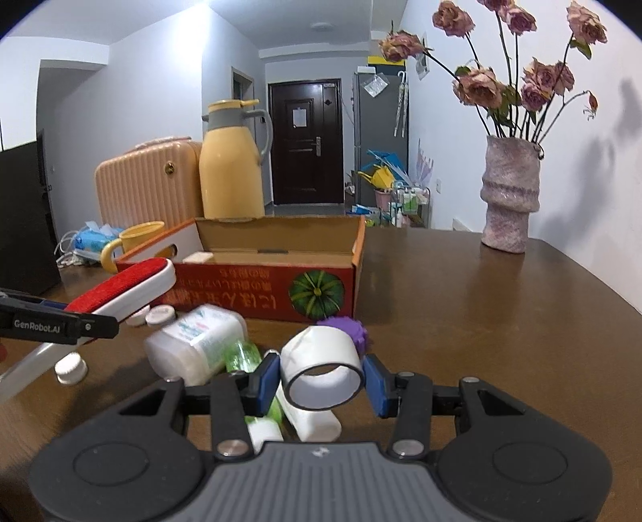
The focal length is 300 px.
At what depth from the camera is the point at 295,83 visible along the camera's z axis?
3928mm

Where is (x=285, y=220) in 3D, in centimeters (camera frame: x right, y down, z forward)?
(-6.4, -12.2, 51.3)

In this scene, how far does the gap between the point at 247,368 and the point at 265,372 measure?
0.12m

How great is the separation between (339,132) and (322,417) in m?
4.79

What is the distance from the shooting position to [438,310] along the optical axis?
0.35 metres

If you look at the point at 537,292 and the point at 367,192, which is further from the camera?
the point at 367,192

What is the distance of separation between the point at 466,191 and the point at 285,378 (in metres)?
1.48

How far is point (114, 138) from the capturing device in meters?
2.44

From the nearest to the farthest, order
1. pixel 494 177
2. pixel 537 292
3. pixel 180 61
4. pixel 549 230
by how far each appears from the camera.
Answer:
1. pixel 537 292
2. pixel 494 177
3. pixel 549 230
4. pixel 180 61

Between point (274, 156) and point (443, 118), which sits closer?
point (443, 118)

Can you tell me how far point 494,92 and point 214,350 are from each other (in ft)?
1.63

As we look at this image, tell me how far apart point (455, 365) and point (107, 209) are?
31.51 inches

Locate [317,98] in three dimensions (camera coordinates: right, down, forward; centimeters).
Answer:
(-7.3, -302.0, 402.8)

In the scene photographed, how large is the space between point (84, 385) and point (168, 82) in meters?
3.20

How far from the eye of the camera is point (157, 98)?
7.359 ft

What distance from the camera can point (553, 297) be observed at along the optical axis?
0.36m

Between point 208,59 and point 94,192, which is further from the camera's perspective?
point 94,192

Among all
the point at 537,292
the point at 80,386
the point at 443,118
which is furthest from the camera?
the point at 443,118

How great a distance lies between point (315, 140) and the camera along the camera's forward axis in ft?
14.20

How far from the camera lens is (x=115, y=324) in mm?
194

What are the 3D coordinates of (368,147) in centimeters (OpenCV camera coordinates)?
(46.7, -144.4, 277.9)

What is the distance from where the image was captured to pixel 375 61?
2455 millimetres

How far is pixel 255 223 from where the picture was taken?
0.52 meters
